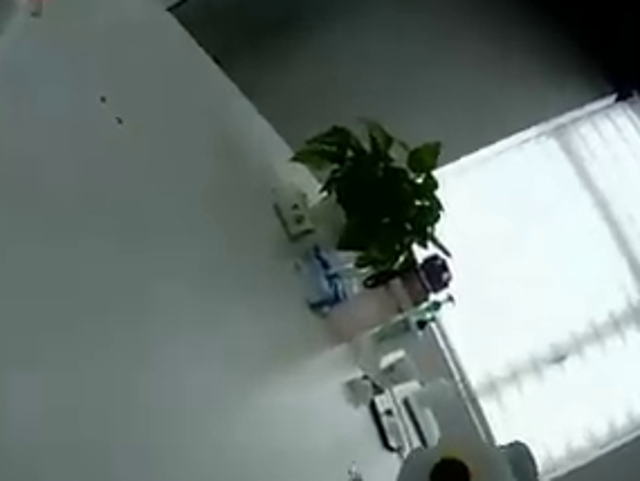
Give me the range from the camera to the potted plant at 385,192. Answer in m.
1.01
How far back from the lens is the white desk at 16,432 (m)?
0.20
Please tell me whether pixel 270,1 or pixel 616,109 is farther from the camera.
pixel 270,1
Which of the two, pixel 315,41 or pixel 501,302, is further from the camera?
pixel 315,41
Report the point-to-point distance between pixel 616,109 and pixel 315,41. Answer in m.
1.88
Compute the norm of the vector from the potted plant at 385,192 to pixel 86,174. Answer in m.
0.70
